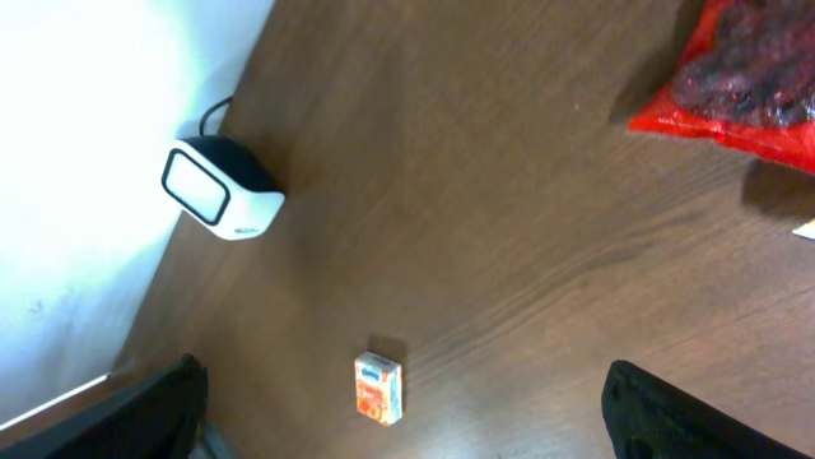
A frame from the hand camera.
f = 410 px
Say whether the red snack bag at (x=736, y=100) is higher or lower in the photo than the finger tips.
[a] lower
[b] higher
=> [b] higher
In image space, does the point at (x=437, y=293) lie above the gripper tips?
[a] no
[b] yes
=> [b] yes
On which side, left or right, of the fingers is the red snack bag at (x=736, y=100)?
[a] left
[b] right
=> [b] right
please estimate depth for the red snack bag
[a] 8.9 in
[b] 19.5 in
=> [a] 8.9 in
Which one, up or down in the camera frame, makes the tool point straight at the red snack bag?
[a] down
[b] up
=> [b] up
